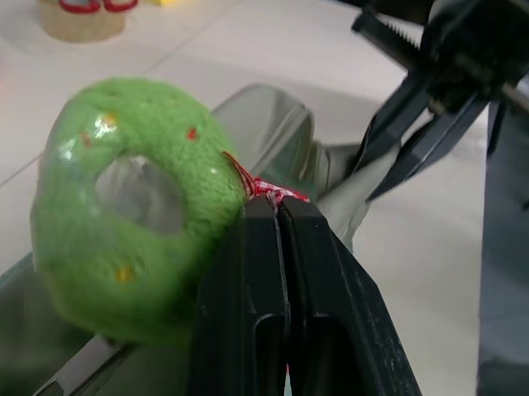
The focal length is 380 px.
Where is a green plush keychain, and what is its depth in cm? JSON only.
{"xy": [122, 259], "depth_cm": 8.5}
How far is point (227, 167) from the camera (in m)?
0.101
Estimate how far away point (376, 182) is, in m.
0.152
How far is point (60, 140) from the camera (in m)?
0.093
